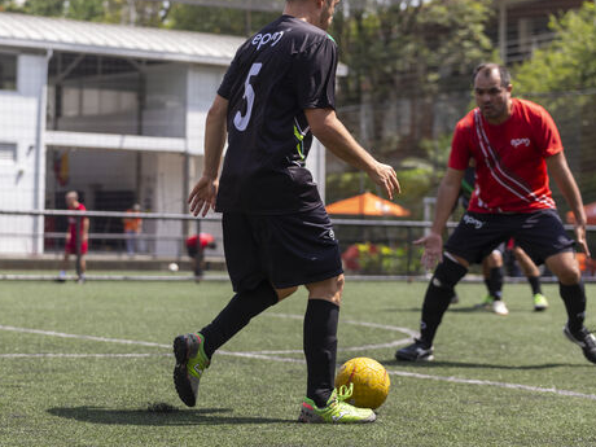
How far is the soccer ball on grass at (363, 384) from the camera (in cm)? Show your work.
Opposite edges: (335, 383), (390, 383)
Physical size ≈ 24.6 cm
Apparent size = 390 − 335 = 55 px
Focal length ≈ 1060 px
Distance = focal length × physical size / apparent size = 1060 × 24.6 / 55 = 474.1 cm
